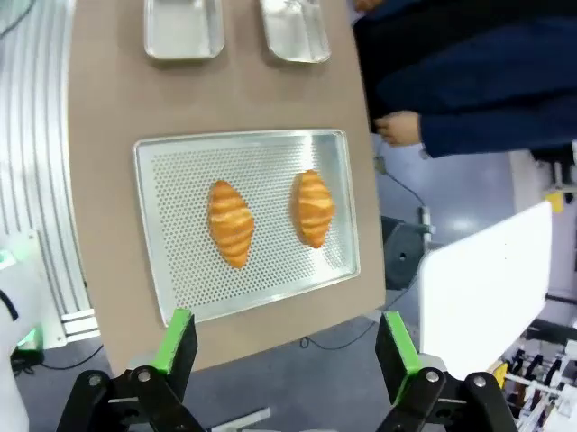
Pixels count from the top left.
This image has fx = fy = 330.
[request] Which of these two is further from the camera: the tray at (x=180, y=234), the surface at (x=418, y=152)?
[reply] surface at (x=418, y=152)
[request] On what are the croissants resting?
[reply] On a perforated metal tray.
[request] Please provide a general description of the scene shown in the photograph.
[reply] A brown work surface is seen from above, holding a large perforated metal pan with two croissants and two smaller metal containers. A person in dark clothing stands beside the surface. Black gripper fingers with green pads are visible at the edge of the view, and various equipment can be seen in the background.
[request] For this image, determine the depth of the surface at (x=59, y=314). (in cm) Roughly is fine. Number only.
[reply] 53
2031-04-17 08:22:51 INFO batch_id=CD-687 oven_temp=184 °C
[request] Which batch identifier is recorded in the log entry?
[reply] The recorded batch identifier is CD-687.
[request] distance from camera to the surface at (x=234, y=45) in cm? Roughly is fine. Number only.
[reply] 54
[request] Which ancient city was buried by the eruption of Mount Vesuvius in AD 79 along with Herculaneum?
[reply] The city of Pompeii was buried by the eruption along with Herculaneum.
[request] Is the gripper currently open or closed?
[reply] The gripper is open.
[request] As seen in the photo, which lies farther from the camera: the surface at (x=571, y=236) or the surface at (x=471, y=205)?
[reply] surface at (x=571, y=236)
